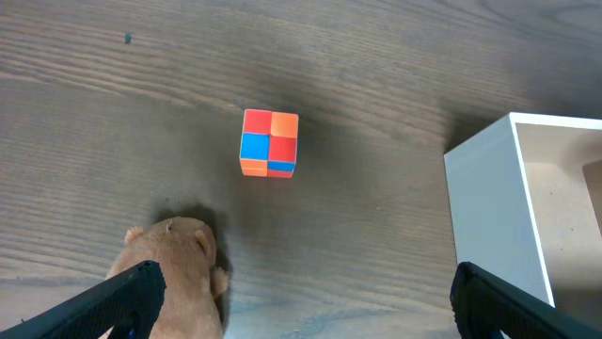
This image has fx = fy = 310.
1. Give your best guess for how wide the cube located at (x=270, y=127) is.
5.0 cm
